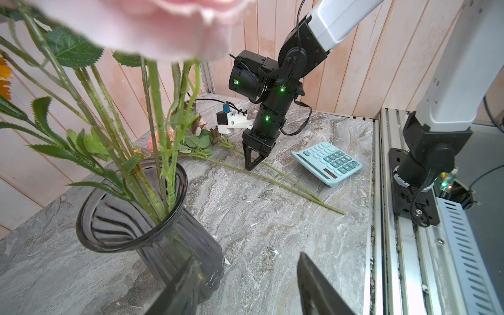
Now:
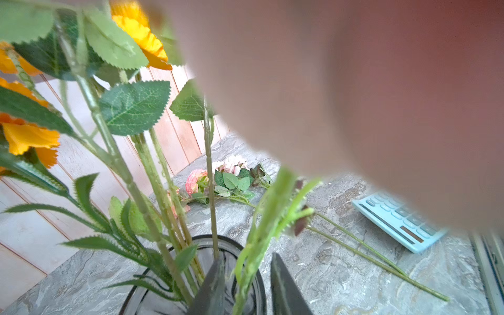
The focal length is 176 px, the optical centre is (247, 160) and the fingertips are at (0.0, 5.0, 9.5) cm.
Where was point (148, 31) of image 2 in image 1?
out of view
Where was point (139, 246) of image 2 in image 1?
[95, 162]
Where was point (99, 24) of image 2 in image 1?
out of view
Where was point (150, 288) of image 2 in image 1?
[106, 191]
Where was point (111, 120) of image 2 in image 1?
[57, 55]
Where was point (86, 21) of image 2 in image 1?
out of view
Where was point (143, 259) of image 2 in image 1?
[98, 169]
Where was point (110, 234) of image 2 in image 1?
[68, 150]
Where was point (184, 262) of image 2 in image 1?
[130, 169]
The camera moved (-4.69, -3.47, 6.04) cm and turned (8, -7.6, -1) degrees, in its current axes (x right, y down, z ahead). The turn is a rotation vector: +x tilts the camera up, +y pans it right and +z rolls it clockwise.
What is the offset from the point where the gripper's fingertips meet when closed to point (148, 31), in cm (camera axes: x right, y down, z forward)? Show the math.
Same point in image 1: out of view, so can't triangulate
Estimated depth ~ 11.9 cm
Right of the camera ~ -6.7 cm
Down from the camera ~ -8.2 cm
Offset = (right, down, depth) - fingertips = (-6.7, -8.2, 11.9) - (0.0, 5.0, 9.5) = (-6.7, -13.2, 2.4) cm
Would the fingertips close on that exact spot? no
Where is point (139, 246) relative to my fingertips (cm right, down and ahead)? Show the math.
Same point in image 1: (95, 162)
Lens distortion: small, but non-square pixels can throw off triangulation
Estimated depth ~ 12.8 cm
Right of the camera ~ -7.8 cm
Down from the camera ~ 5.8 cm
Offset = (right, down, depth) - fingertips = (-7.8, 5.8, 12.8) - (0.0, 5.0, 9.5) = (-7.8, 0.8, 3.3) cm
Would the fingertips close on that exact spot? no
